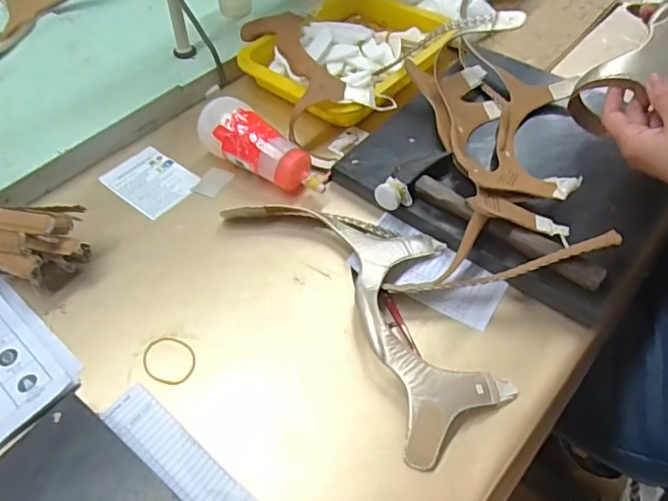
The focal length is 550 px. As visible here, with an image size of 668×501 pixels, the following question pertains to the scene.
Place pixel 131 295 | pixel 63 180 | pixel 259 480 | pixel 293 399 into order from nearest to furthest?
pixel 259 480 → pixel 293 399 → pixel 131 295 → pixel 63 180

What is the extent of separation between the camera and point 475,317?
1.622 ft

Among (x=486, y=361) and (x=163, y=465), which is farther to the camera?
(x=486, y=361)

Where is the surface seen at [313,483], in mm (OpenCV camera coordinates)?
(-15, 175, 410)

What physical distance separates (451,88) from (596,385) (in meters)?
0.366

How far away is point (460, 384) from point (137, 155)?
0.439m

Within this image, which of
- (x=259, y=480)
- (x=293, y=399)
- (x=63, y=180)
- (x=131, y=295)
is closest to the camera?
(x=259, y=480)

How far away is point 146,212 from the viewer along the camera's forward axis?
57.9cm

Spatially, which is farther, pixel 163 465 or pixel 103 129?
pixel 103 129

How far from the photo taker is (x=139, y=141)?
2.129ft

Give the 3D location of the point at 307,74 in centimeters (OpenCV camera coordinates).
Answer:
(-3.0, -20.4, 63.7)

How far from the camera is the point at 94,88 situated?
2.187 ft

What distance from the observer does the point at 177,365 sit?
46.9cm

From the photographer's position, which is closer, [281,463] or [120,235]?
[281,463]

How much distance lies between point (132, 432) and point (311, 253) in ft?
0.737

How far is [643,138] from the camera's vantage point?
0.452m

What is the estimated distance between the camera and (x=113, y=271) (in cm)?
53.5

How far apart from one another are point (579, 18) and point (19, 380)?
0.824 meters

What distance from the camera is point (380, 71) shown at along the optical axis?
70.2cm

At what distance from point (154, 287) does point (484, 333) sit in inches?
12.13

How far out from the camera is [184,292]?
1.693 ft

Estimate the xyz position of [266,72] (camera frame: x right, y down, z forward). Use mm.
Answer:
(-84, -220, 679)

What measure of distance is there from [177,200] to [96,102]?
6.75 inches
